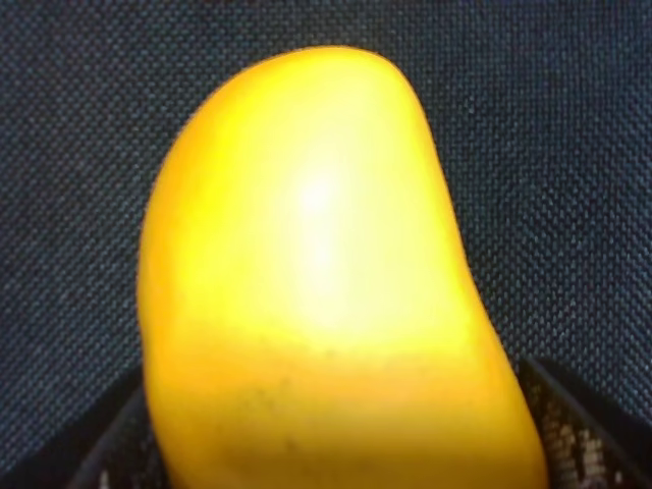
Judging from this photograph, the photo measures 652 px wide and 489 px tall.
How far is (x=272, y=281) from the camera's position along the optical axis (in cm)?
7.9

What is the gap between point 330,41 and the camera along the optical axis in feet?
0.435

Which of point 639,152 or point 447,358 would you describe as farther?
point 639,152

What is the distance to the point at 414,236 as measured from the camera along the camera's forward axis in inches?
3.30

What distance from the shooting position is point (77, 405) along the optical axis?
0.446ft

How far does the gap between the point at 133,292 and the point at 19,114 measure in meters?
0.046

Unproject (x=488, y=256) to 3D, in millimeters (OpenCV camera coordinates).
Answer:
(35, 2, 131)

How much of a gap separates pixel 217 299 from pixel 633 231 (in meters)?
0.093

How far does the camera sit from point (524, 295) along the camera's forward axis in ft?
0.430

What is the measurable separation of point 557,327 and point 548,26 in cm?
6.3

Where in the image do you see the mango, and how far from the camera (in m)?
[316,294], 0.079 m

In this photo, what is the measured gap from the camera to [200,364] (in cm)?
8.1

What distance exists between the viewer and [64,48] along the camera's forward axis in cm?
13.5

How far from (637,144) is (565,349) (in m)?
0.045

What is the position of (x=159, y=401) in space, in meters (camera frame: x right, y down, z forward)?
(-0.022, 0.021, 0.085)

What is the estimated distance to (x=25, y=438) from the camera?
0.446ft

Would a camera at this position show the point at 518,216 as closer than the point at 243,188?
No
